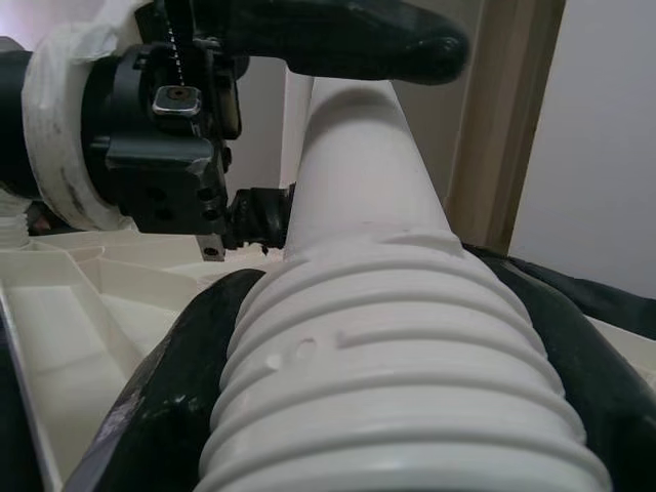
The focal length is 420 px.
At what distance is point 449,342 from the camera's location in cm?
5.7

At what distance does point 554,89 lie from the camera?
533mm

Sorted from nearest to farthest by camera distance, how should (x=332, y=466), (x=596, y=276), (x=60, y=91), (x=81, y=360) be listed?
(x=332, y=466)
(x=60, y=91)
(x=81, y=360)
(x=596, y=276)

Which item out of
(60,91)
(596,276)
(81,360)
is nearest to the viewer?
(60,91)

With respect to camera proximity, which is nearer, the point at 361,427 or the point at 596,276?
the point at 361,427

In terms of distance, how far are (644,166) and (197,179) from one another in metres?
0.523

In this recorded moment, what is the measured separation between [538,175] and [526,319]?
547 millimetres

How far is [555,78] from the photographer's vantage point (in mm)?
533

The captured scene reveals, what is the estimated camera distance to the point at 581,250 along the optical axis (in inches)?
19.71

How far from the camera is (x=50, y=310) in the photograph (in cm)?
33.5

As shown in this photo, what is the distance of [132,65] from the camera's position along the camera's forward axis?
101 mm

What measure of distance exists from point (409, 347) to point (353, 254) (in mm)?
15

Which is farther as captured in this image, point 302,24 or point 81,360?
point 81,360

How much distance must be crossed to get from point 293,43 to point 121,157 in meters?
0.050

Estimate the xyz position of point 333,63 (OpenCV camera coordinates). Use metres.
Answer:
(0.001, -0.045, 0.104)

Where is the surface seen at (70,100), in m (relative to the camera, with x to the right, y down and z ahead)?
(-0.060, -0.032, 0.096)

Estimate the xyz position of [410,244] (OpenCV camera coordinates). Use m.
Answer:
(0.013, 0.001, 0.064)

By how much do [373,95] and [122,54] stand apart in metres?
0.066

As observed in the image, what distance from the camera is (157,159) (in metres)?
0.098

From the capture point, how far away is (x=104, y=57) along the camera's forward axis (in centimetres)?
10.4

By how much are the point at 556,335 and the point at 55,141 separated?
11.1cm

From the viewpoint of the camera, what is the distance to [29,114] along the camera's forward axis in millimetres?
93

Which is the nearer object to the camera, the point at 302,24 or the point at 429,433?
the point at 429,433
